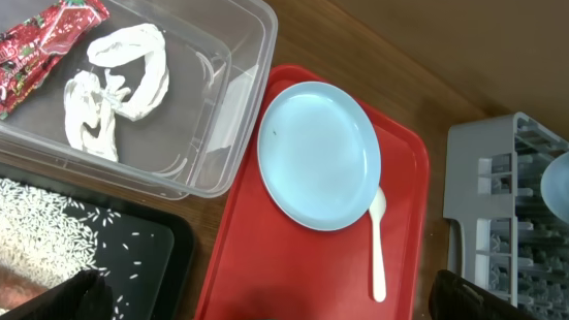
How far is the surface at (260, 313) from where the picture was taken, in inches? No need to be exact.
It's 14 inches away.
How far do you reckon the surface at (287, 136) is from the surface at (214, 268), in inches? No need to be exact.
About 7 inches, straight-line.
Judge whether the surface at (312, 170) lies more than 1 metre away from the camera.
nope
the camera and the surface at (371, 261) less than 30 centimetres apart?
nope
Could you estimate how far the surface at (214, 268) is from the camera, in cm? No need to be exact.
It's 34 centimetres away.
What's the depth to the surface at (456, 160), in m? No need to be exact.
0.55 metres from the camera.
